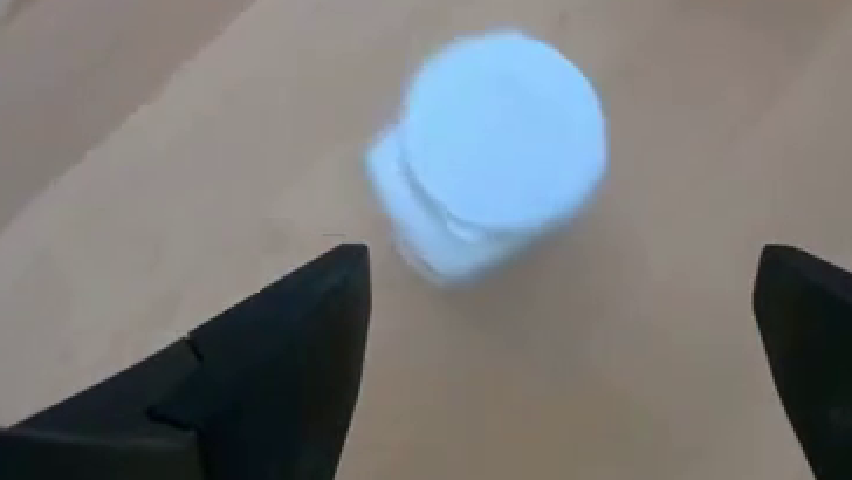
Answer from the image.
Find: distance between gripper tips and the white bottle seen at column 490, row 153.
Something like 0.040 m.
